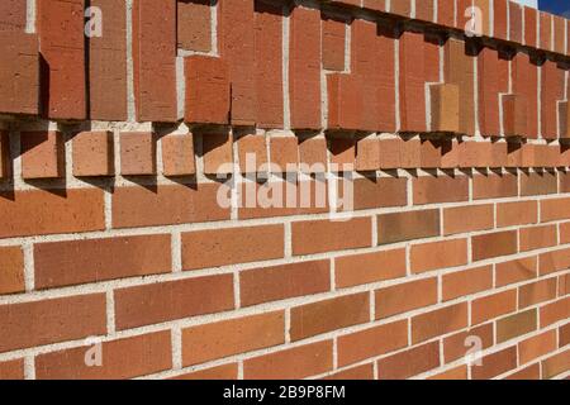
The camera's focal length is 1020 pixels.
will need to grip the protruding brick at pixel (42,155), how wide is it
Approx. 6cm
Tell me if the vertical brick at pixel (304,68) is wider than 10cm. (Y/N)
N
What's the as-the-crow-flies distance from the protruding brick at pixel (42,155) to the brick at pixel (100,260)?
Approx. 16cm
